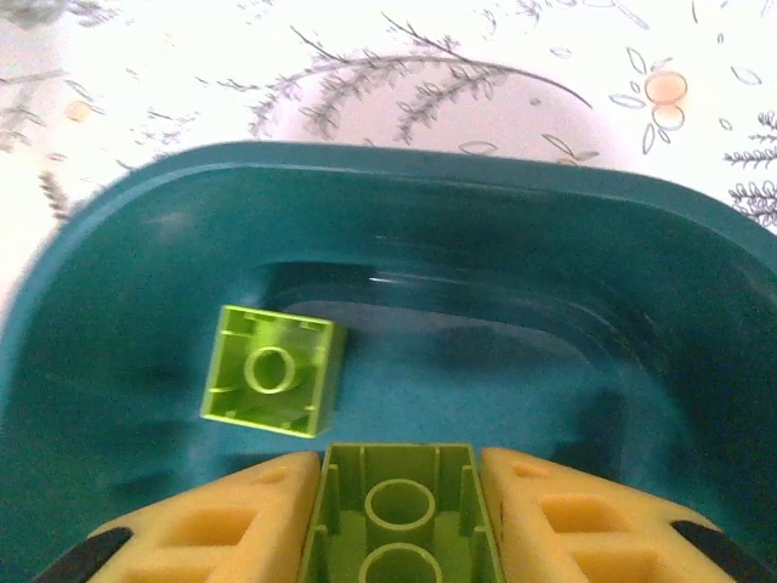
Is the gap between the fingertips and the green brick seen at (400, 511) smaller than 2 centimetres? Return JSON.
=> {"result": true}
